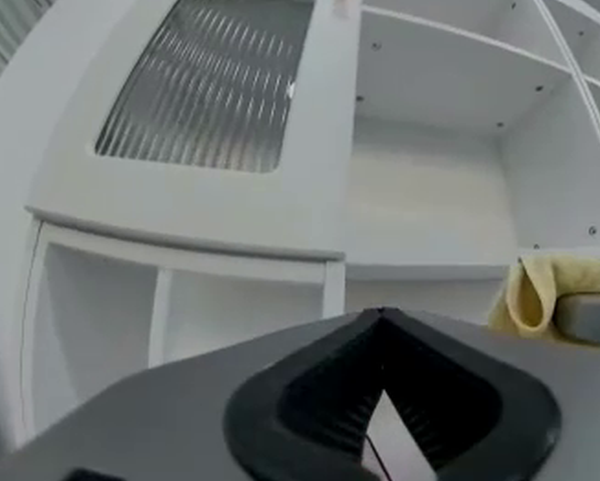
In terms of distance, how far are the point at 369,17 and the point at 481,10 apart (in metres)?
0.436

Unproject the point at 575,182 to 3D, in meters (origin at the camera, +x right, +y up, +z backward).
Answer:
(0.430, 0.067, -0.296)

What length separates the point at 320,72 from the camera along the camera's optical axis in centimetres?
23.7

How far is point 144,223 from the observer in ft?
0.705

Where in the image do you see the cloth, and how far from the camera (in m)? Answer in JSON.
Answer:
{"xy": [562, 287], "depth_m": 0.126}

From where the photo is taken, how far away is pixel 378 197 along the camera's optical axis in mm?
481

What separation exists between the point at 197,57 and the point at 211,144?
0.366 ft

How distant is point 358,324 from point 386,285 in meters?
0.391

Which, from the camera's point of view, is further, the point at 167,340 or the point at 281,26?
the point at 167,340

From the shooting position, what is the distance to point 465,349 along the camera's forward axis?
0.074 metres

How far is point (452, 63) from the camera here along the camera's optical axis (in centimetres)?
32.0

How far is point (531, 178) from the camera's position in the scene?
39.9cm

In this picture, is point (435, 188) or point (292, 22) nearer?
point (292, 22)

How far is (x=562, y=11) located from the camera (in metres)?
0.318

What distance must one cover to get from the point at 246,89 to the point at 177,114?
0.070 m

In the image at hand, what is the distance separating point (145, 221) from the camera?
21.5 centimetres

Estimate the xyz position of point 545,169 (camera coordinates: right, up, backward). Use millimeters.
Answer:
(433, 106, -358)

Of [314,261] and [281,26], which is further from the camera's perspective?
[281,26]
